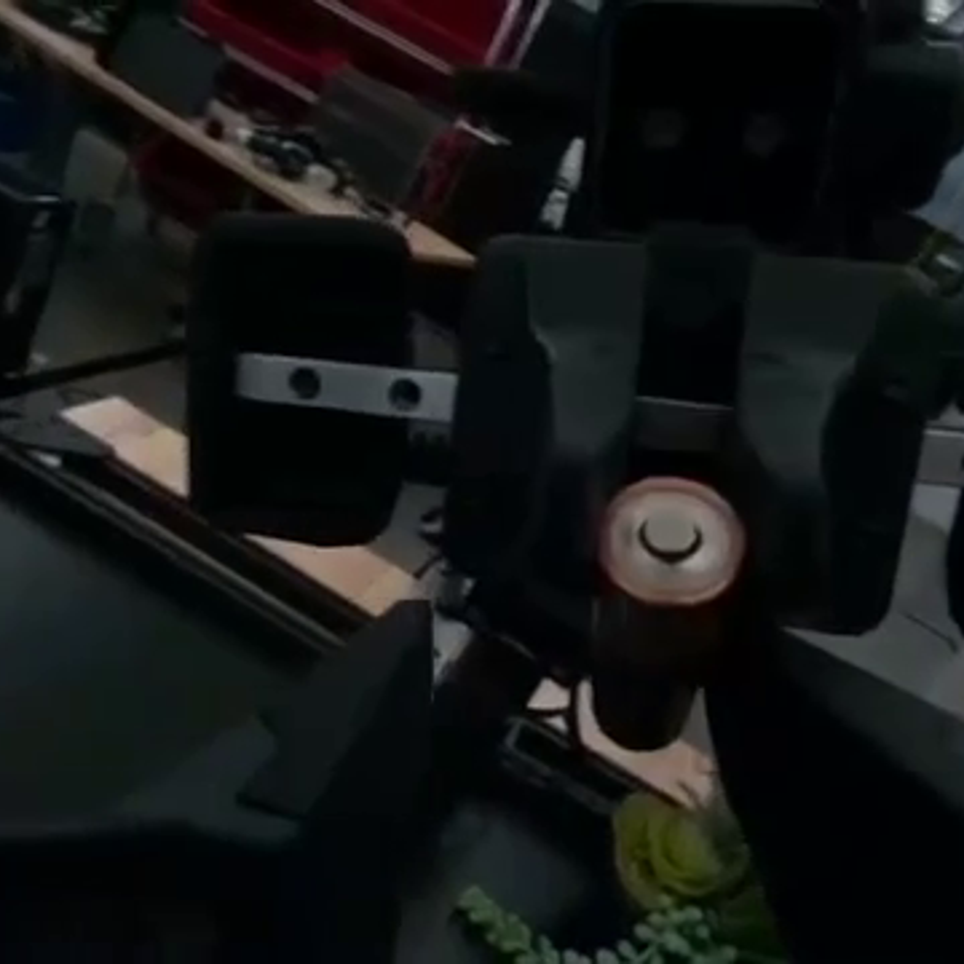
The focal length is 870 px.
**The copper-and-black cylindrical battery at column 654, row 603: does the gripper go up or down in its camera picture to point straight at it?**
Up

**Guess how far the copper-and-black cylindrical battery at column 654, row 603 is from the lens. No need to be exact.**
9 cm

